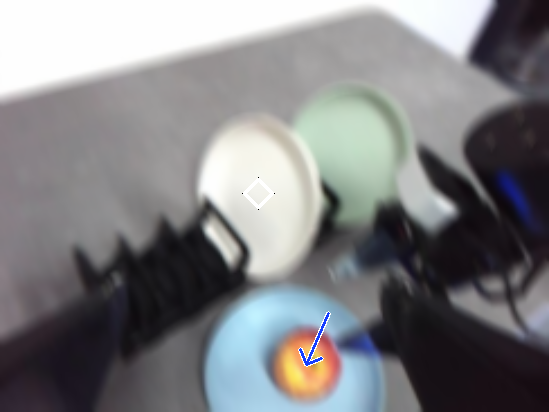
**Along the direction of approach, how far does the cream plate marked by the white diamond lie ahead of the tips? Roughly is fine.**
Approx. 42cm.

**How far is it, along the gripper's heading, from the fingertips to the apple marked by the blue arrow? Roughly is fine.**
25cm from the fingertips.

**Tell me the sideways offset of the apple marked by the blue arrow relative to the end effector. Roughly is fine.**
About 5cm right.

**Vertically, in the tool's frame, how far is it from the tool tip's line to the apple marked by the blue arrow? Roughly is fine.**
25cm down relative to the gripper axis.

